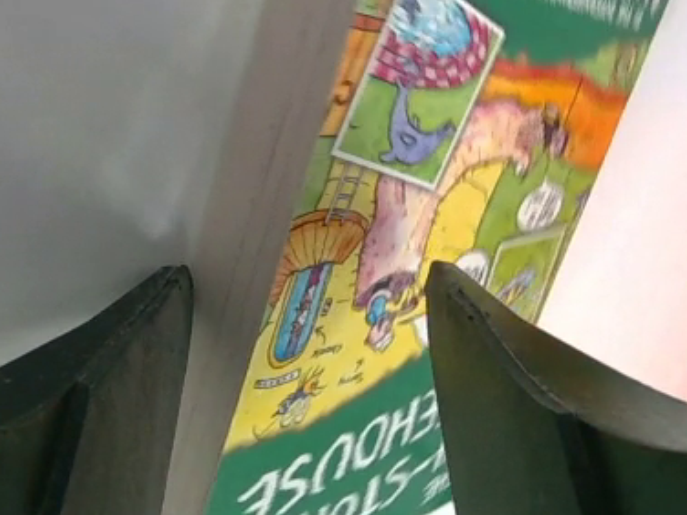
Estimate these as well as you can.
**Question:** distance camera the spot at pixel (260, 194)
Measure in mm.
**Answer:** 134mm

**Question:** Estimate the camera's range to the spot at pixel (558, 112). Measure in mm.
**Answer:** 189mm

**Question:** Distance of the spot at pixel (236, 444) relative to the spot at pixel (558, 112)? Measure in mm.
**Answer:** 117mm

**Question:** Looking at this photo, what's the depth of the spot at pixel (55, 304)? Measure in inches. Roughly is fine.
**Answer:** 5in

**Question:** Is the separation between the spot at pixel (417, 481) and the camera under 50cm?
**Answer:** yes

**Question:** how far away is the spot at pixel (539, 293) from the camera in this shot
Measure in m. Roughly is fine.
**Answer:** 0.23m

